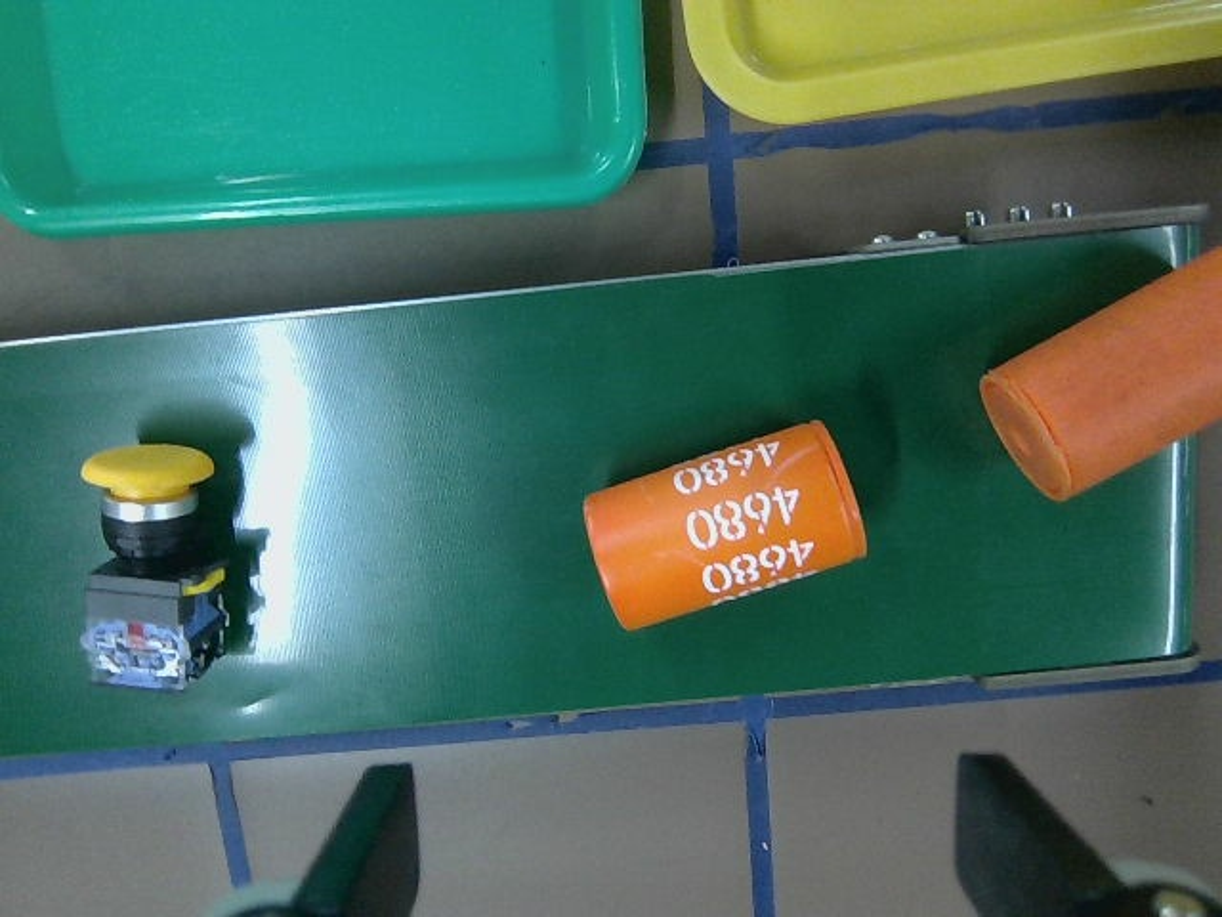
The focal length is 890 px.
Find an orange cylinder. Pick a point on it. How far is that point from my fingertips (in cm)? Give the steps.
Where the fingertips would meet: pixel (680, 778), depth: about 16.0 cm
Orange cylinder: pixel (753, 516), depth: about 26.4 cm
Ahead = object depth - fingertip depth = 26.4 - 16.0 = 10.4 cm
Right of the fingertips: about 2.9 cm
Down from the fingertips: about -4.0 cm
Total distance = sqrt(ahead^2 + right^2 + down^2) = sqrt(10.4^2 + 2.9^2 + (-4.0)^2) = 11.5 cm
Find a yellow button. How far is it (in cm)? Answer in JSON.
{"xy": [138, 472], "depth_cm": 28.6}
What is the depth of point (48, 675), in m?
0.325
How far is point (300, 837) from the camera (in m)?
0.415
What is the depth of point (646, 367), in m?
0.299
